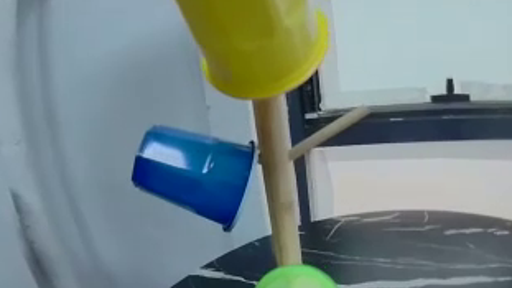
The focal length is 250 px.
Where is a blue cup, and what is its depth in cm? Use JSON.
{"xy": [203, 175], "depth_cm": 15.2}
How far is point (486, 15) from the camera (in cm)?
54.0
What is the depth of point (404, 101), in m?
0.699
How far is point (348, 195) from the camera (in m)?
0.816
